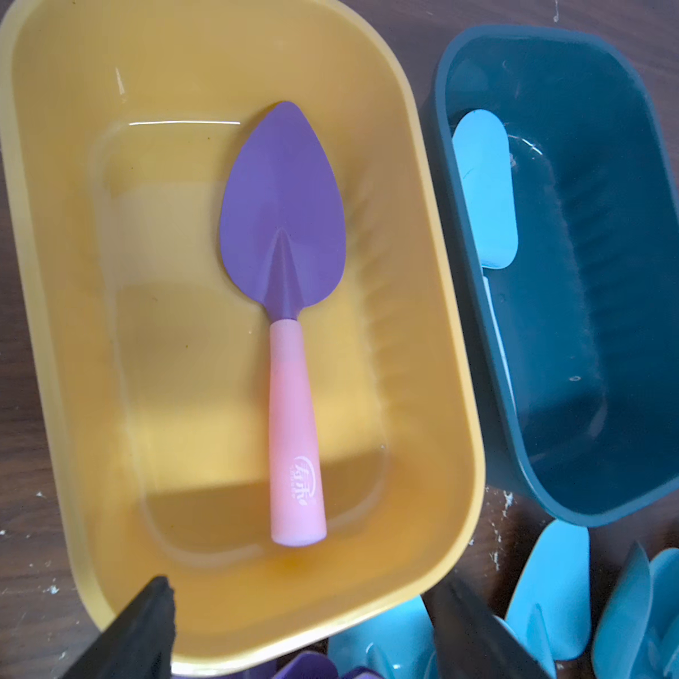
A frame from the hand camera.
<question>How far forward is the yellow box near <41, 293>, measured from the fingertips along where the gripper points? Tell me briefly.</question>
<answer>Something like 6.2 centimetres.</answer>
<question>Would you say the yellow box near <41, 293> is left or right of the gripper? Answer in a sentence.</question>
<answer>For the yellow box near <41, 293>, it's left.</answer>
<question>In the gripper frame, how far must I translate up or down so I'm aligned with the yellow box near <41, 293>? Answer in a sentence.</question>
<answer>Go 4.8 centimetres up.</answer>
